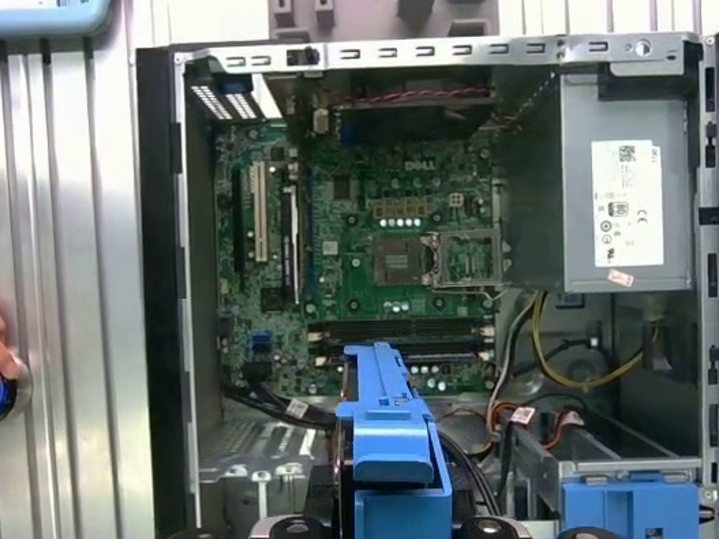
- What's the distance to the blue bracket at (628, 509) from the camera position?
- The blue bracket at (628, 509) sits about 0.330 metres away.
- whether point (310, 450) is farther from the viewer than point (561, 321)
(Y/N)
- N.
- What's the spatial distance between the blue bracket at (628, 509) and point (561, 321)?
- ~0.187 metres
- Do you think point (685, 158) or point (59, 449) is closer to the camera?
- Looks like point (685, 158).
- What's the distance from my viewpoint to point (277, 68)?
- Roughly 0.323 metres.
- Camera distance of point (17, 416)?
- It's 0.496 metres away.
